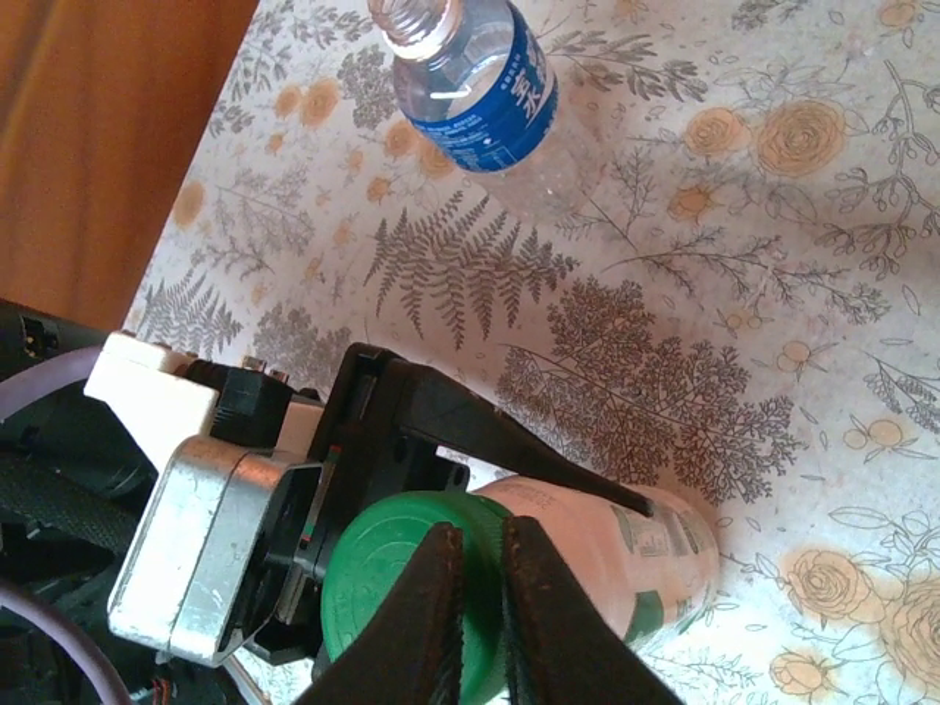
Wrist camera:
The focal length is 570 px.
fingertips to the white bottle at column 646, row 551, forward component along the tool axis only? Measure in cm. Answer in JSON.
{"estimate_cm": 4.8}

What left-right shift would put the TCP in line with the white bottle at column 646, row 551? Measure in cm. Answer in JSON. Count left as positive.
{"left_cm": -4.7}

